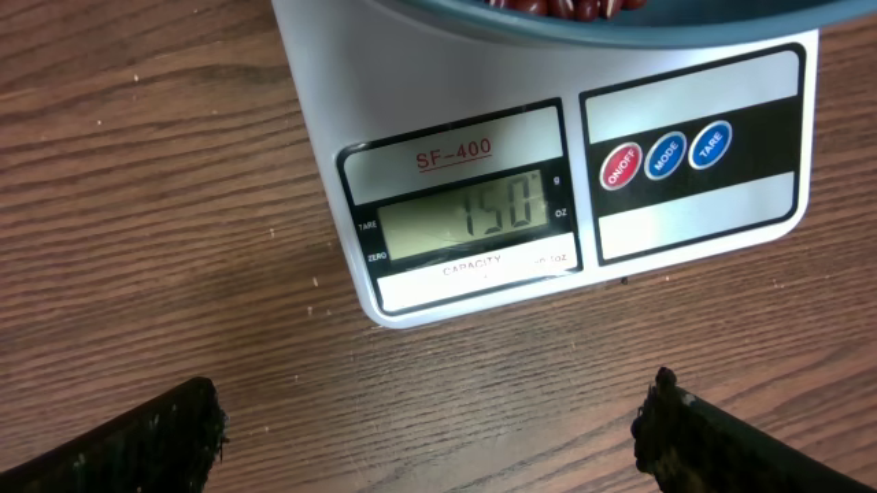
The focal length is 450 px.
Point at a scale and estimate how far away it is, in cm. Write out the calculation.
Location: (543, 170)
Opposite edges: (317, 160), (808, 190)
Apparent size = √((808 - 317)² + (190 - 160)²) = 492 px
Physical size ≈ 15.7 cm
Distance from the camera = focal length · physical size / apparent size = 450 · 15.7 / 492 = 14.4 cm
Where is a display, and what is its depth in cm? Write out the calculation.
Location: (488, 210)
Opposite edges: (384, 235), (543, 197)
Apparent size = √((543 - 384)² + (235 - 197)²) = 163 px
Physical size ≈ 5.1 cm
Distance from the camera = focal length · physical size / apparent size = 450 · 5.1 / 163 = 14.1 cm
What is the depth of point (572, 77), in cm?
12.9
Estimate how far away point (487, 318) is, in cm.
16.6
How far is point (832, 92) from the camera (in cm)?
15.5
